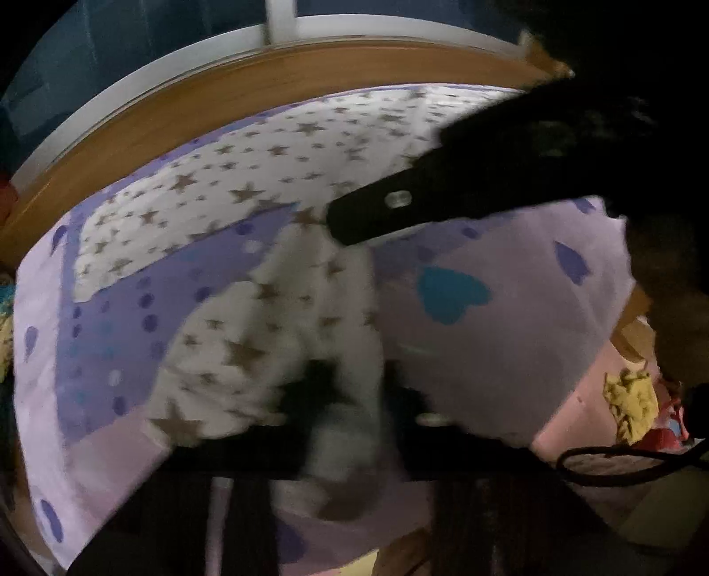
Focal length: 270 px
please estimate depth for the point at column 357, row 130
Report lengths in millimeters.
236mm

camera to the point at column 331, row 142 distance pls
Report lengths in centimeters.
22.6cm

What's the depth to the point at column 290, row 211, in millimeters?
184mm

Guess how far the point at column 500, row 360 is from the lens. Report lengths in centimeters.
12.7cm

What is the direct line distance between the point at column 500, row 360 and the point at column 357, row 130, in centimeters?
23.9cm

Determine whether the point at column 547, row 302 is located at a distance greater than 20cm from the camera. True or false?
false

